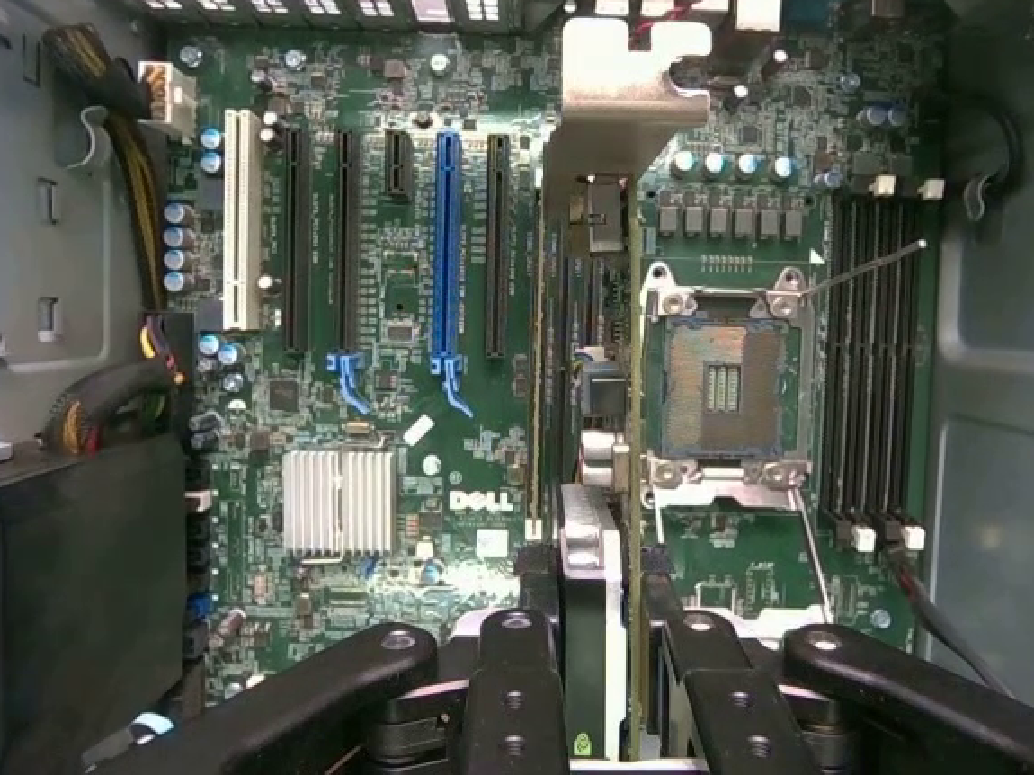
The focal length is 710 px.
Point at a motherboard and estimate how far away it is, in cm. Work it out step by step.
Location: (385, 437)
Endpoints: (197, 365), (929, 358)
Span in the image = sqrt((929 - 197)^2 + (365 - 358)^2) = 732 px
Real span ≈ 30.4 cm
Distance from the camera = focal length * real span / span in the image = 710 * 30.4 / 732 = 29.5 cm
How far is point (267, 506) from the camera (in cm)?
29.3
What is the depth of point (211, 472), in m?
0.29
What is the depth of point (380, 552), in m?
0.29
